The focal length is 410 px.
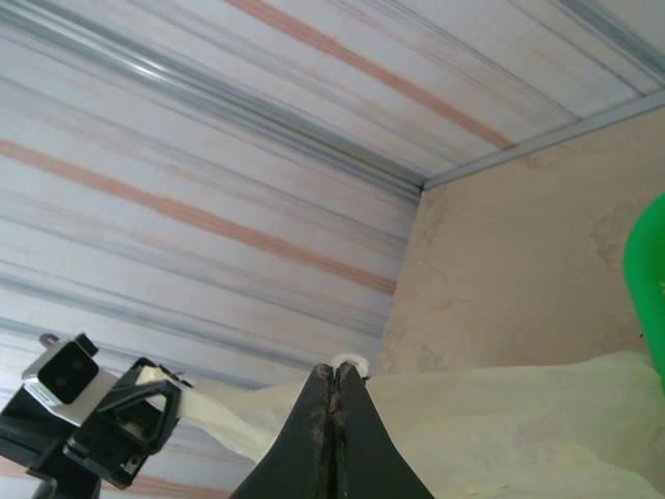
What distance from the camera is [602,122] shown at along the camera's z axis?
0.552 m

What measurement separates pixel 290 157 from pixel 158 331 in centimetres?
45.9

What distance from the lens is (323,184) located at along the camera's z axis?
942mm

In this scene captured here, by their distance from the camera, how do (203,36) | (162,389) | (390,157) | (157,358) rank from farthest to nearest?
1. (390,157)
2. (157,358)
3. (203,36)
4. (162,389)

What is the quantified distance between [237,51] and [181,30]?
0.101 meters

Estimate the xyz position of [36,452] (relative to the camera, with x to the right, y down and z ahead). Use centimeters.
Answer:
(-27.1, 19.0, 37.6)

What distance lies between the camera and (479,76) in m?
0.582

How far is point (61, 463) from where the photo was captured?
387mm

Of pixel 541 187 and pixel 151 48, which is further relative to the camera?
pixel 151 48

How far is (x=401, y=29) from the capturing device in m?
0.544

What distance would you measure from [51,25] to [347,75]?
0.562 metres

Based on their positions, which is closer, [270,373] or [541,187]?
[541,187]

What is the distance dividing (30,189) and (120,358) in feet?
1.167

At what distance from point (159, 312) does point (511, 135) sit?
0.735m

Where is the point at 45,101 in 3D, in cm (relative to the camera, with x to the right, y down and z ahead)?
(-53.9, -27.5, 76.7)

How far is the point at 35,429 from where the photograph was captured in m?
0.382

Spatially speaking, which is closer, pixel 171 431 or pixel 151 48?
pixel 171 431

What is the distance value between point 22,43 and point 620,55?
97.0cm

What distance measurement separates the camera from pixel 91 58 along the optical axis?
795 millimetres

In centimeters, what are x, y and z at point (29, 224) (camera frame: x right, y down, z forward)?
(-55.5, -4.2, 74.9)

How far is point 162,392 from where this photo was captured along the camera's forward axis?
0.333 m

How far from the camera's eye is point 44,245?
2.476ft

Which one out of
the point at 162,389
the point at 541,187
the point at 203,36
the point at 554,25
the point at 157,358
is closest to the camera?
the point at 162,389
